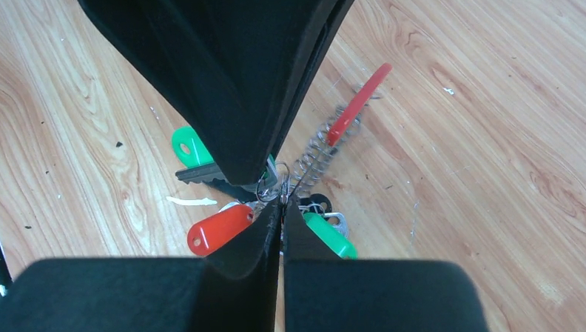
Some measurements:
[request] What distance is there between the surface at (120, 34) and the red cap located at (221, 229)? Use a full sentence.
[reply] The Euclidean distance from the surface at (120, 34) to the red cap located at (221, 229) measures 5.4 inches.
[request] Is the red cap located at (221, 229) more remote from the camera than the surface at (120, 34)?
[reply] Yep
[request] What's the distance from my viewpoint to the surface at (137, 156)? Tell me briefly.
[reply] The depth of the surface at (137, 156) is 9.0 inches.
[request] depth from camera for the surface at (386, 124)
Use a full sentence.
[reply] The range from the camera to the surface at (386, 124) is 10.5 inches.
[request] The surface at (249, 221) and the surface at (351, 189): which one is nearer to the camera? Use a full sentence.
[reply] Between the surface at (249, 221) and the surface at (351, 189), the one that comes first in depth is the surface at (249, 221).
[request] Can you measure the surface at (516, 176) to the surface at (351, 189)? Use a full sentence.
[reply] As the crow flies, the surface at (516, 176) to the surface at (351, 189) is 5.7 inches.
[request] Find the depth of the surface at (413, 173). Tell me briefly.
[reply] The depth of the surface at (413, 173) is 9.9 inches.
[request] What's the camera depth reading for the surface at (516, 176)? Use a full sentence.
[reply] The camera is separated from the surface at (516, 176) by 10.3 inches.
